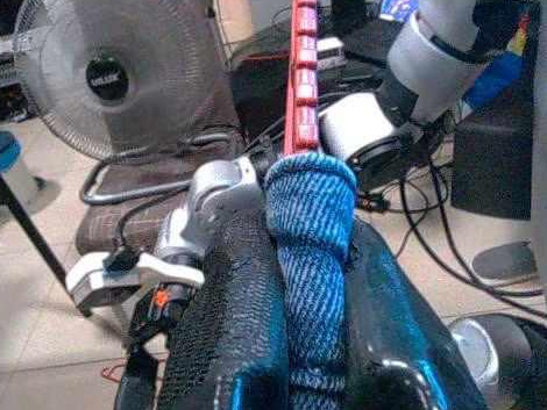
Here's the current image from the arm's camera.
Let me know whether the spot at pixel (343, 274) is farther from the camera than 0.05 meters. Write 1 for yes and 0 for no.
1
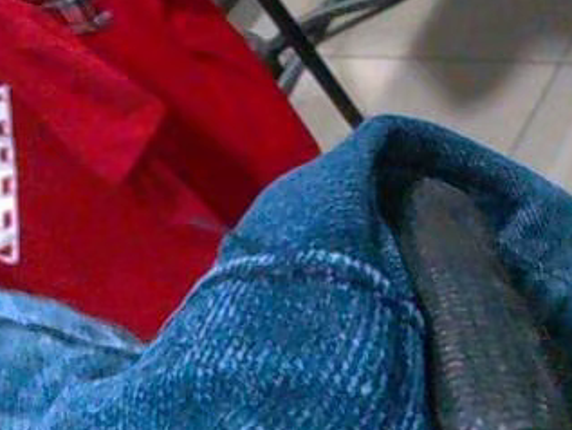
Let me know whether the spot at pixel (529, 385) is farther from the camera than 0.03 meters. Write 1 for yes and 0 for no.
1
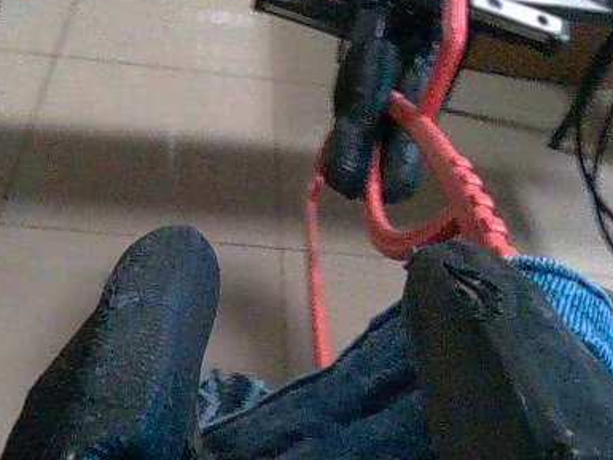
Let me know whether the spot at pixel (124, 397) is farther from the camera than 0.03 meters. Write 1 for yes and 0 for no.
1
